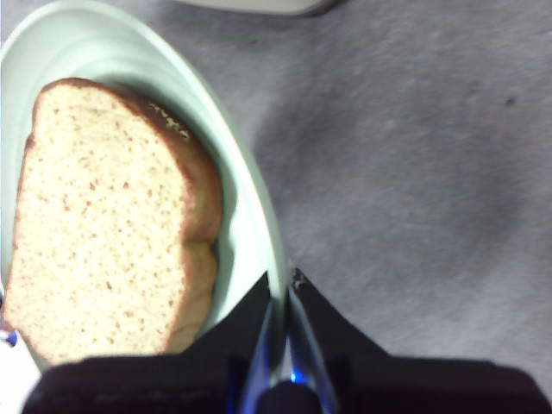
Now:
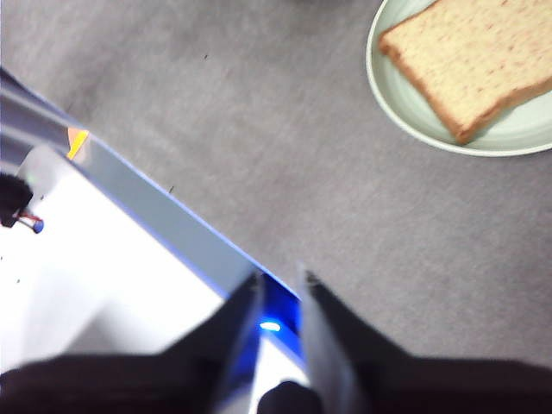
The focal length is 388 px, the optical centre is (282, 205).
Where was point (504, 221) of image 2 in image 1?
[535, 316]
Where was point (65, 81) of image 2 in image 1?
hidden
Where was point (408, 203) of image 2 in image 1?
[413, 298]
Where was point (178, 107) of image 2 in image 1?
hidden
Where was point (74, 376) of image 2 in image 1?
on the gripper
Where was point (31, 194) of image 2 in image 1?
[5, 305]
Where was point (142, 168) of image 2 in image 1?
hidden
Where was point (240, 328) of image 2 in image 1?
on the gripper
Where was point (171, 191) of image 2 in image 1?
hidden
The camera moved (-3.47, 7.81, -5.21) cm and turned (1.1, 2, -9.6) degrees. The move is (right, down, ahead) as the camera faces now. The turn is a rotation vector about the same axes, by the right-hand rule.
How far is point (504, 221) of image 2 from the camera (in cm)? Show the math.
Same point in image 1: (535, 316)
Lens distortion: small
Corrected for the turn = (535, 316) rotated by (-1.1, -2, 9.6) degrees = (496, 361)
Parallax in y = 361 - 221 = 140 px
Pixels from centre = 361 - 205 = 156 px
Depth = (focal length * move down - pixels from centre * move ahead) / parallax = (388 * 7.81 - 156 * (-5.21)) / 140 = (3030.28 - (-812.76)) / 140 = 3843.04 / 140 = 27.5 cm
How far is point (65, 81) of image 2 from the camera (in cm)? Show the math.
Same point in image 1: hidden, so can't triangulate
Depth ≈ 51.8 cm
